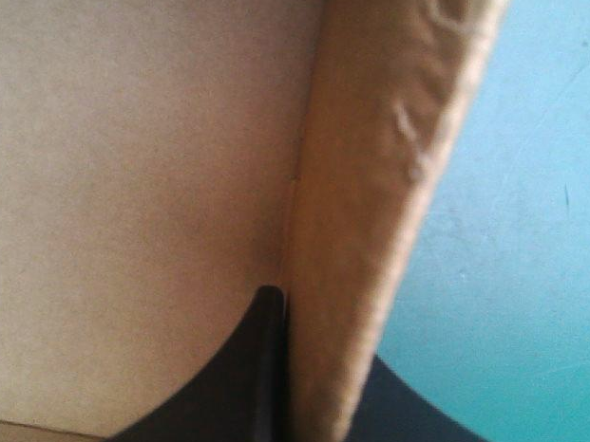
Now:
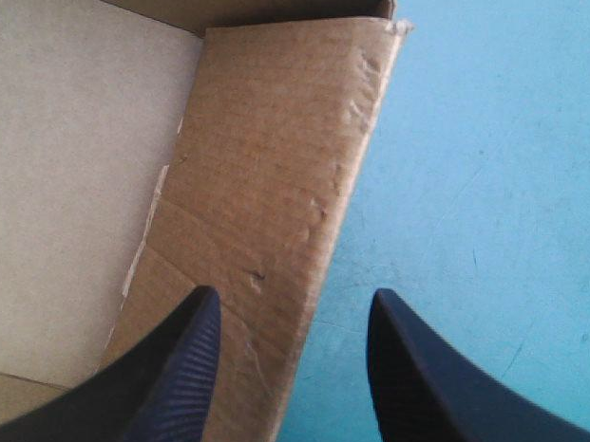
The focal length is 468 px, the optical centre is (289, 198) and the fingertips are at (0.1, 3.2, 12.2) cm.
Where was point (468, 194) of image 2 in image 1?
[563, 108]
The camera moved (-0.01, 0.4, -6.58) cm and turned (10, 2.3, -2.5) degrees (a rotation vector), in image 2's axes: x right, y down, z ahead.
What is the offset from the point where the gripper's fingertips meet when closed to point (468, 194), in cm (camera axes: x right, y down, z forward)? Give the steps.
In image 1: (563, 108)
Lens distortion: small
With the camera's turn undone = (563, 108) rotated by (-10, -2.3, 2.5) degrees = (536, 203)
Parallax in x = 536 - 468 = 68 px
Pixels from centre = 536 - 289 = 247 px
Depth = (focal length · move right - pixels from centre · move ahead) / parallax = (468 · (-0.01) - 247 · (-6.58)) / 68 = (-4.68 - (-1625.26)) / 68 = 1620.58 / 68 = 23.8 cm
Right of the camera = (x - centre x) · depth / focal length = (468 - 289) · 23.8 / 468 = 9.1 cm
Down from the camera = (y - centre y) · depth / focal length = (194 - 198) · 23.8 / 468 = -0.2 cm
From the fingertips = (right, down, depth) - fingertips = (9.1, -0.2, 23.8) - (0.1, 3.2, 12.2) = (9.0, -3.4, 11.6) cm
Is that point where the fingertips would close? no
